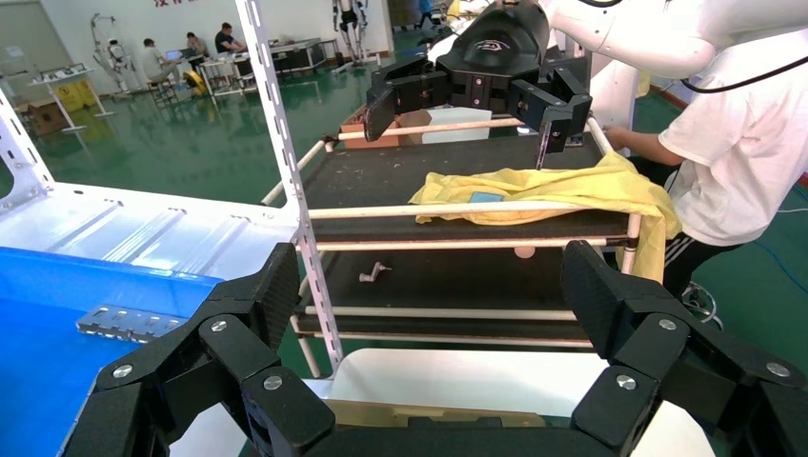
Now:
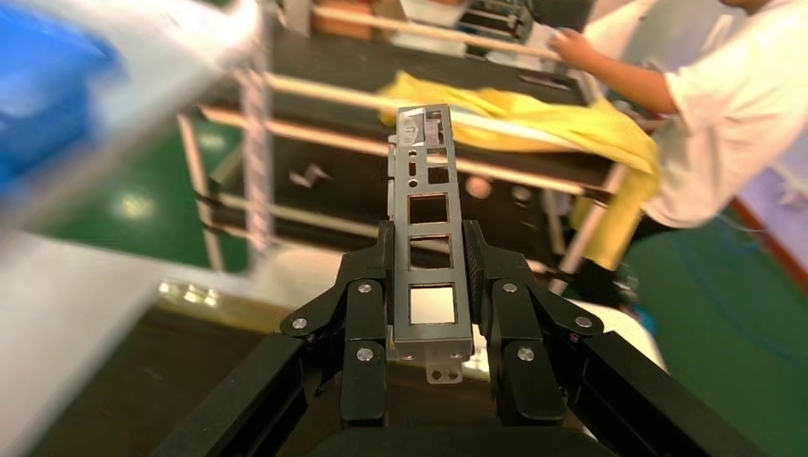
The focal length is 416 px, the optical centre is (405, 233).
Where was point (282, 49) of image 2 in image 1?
[330, 174]
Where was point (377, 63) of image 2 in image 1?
[410, 167]
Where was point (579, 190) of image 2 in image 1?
[607, 242]
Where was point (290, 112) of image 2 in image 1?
[345, 232]
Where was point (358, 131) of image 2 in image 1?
[401, 235]
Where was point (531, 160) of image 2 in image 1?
[554, 225]
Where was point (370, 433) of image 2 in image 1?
on the gripper
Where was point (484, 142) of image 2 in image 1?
[507, 220]
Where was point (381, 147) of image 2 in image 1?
[423, 243]
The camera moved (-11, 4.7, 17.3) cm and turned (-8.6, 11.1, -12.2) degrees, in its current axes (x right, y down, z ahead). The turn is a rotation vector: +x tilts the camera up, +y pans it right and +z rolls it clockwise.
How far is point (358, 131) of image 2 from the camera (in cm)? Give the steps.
Match in image 1: (401, 235)
Lens distortion: small
Without the rotation = (401, 235) rotated by (8.6, -11.1, 12.2) degrees = (326, 162)
Parallax in x = 326 - 358 = -32 px
Pixels from centre = 326 - 405 = -79 px
Depth = (focal length × move right - pixels from centre × move ahead) / parallax = (416 × (-11) - (-79) × 17.3) / (-32) = (-4576 - (-1366.7)) / (-32) = -3209.3 / (-32) = 100.3 cm
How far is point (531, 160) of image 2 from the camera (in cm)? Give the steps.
Match in image 1: (554, 225)
Lens distortion: small
Without the rotation = (554, 225) rotated by (8.6, -11.1, 12.2) degrees = (474, 186)
Parallax in x = 474 - 531 = -57 px
Pixels from centre = 474 - 405 = 69 px
Depth = (focal length × move right - pixels from centre × move ahead) / parallax = (416 × (-11) - 69 × 17.3) / (-57) = (-4576 - 1193.7) / (-57) = -5769.7 / (-57) = 101.2 cm
